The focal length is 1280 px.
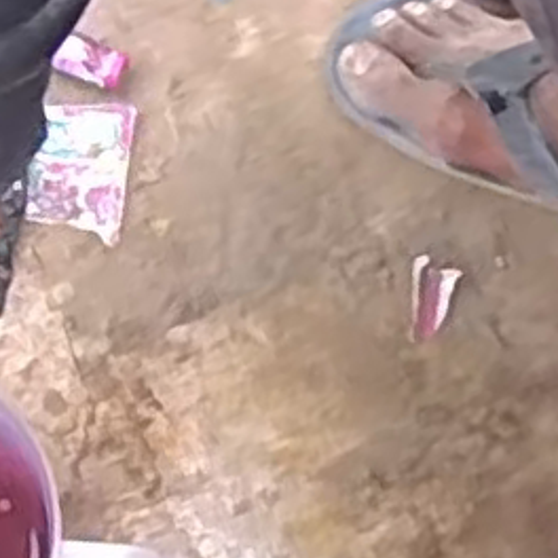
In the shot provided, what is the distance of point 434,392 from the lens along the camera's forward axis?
2.015 ft

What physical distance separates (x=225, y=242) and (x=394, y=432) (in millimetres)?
121

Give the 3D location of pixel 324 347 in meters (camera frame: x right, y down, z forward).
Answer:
(0.021, 0.032, 0.619)

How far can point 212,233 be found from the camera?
0.63 metres

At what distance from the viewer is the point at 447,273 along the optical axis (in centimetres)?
63.2

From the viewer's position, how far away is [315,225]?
64.0cm

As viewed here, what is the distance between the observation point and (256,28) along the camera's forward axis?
2.245ft

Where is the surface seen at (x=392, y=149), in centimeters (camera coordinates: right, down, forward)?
(5.8, -6.7, 66.2)

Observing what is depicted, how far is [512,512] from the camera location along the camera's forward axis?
0.59 metres

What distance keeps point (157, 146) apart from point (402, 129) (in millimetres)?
124

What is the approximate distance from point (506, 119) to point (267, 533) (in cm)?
22.4

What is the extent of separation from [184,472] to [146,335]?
68 millimetres

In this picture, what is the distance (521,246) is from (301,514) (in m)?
0.17

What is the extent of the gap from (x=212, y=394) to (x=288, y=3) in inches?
8.99

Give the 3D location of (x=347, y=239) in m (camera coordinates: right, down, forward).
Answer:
(0.034, -0.020, 0.637)

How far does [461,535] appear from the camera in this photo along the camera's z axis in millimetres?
589

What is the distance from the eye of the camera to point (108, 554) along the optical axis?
17.27 inches

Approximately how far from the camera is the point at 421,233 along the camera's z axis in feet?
2.10
